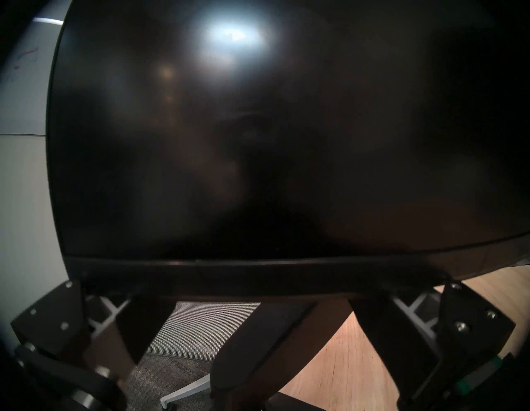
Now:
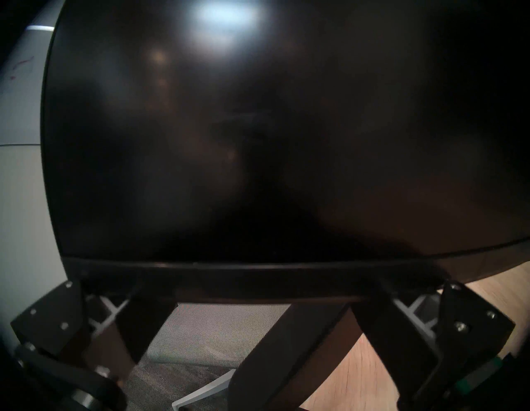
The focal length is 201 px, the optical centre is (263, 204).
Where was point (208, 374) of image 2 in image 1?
[198, 371]
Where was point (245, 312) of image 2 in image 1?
[237, 308]
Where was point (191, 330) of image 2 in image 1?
[182, 324]
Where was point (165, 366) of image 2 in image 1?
[155, 361]
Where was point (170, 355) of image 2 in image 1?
[160, 348]
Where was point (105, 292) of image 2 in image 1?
on the gripper
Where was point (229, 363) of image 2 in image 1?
hidden
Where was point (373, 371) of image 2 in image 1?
[360, 364]
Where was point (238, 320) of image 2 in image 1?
[229, 316]
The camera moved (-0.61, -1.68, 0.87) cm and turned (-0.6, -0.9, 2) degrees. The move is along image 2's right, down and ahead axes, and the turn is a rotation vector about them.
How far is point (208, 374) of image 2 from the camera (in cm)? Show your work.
In image 1: (198, 371)
Lens distortion: too large to triangulate
Estimated depth ≈ 95.9 cm
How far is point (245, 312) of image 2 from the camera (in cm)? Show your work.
In image 1: (237, 308)
Lens distortion: small
Corrected for the turn = (237, 308) rotated by (0.6, 0.9, -2) degrees = (244, 306)
Parallax in y = 306 - 312 = -6 px, too small to triangulate
Estimated depth ≈ 68.9 cm
